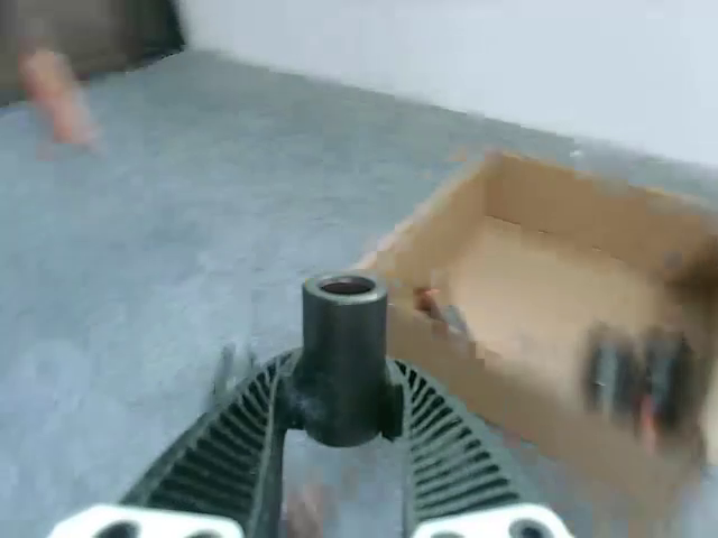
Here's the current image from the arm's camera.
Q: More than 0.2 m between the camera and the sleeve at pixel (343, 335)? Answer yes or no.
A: No
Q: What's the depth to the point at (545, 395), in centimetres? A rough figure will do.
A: 19 cm
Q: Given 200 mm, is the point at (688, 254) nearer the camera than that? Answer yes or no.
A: No
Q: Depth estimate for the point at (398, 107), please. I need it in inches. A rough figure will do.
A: 20 in
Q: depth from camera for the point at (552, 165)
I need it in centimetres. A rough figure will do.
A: 31 cm
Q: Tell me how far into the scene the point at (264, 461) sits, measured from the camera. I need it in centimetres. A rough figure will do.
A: 9 cm
